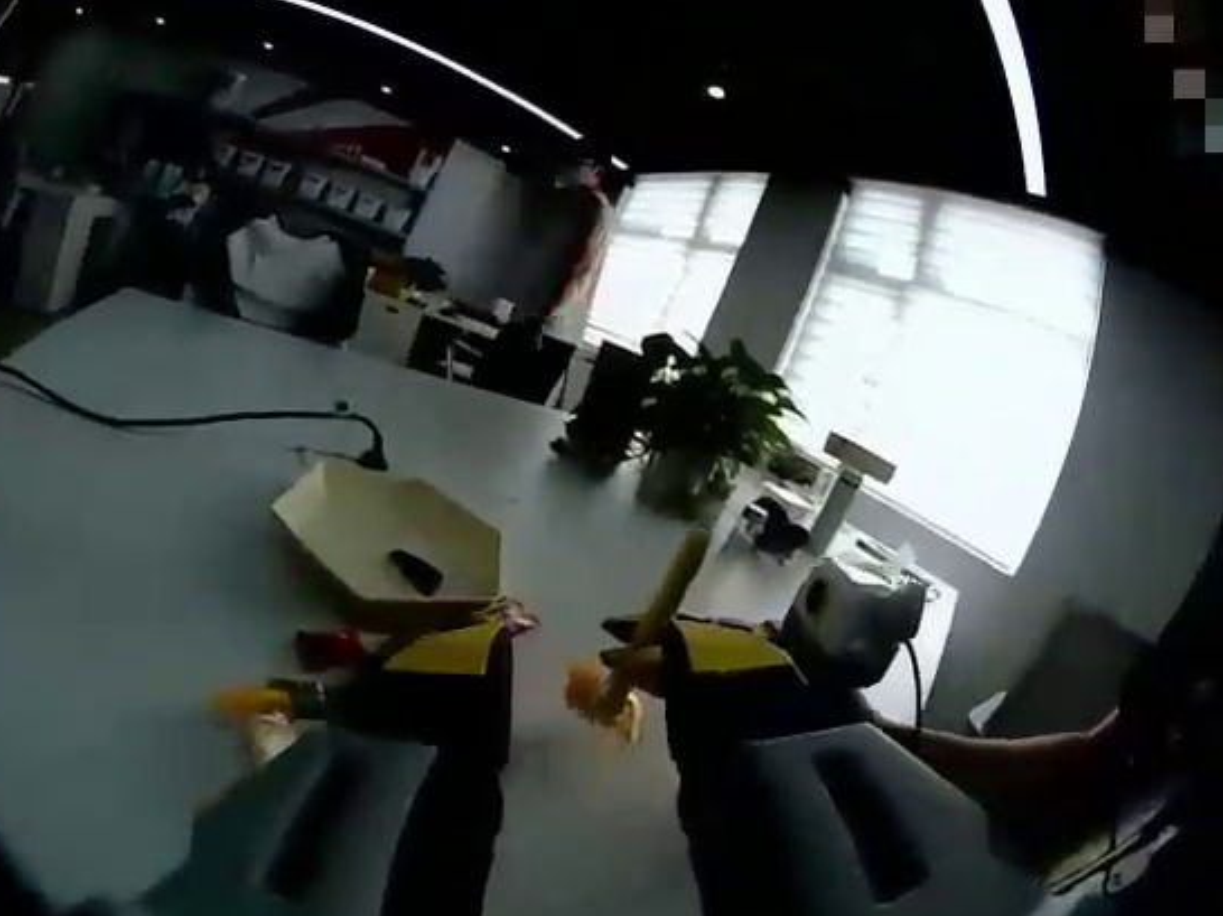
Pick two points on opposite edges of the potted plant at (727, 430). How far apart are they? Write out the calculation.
Actual size ≈ 30.5 cm
Edge pixels: (639, 425), (785, 434)
Apparent size = √((785 - 639)² + (434 - 425)²) = 146 px
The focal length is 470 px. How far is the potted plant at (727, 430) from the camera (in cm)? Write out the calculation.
Distance from the camera = focal length · actual size / apparent size = 470 · 30.5 / 146 = 98.2 cm
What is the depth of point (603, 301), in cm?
399.7
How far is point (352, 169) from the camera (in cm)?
383.6
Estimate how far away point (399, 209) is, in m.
4.218
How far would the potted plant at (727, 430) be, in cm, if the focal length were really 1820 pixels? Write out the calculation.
Distance from the camera = focal length · actual size / apparent size = 1820 · 30.5 / 146 = 380.2 cm
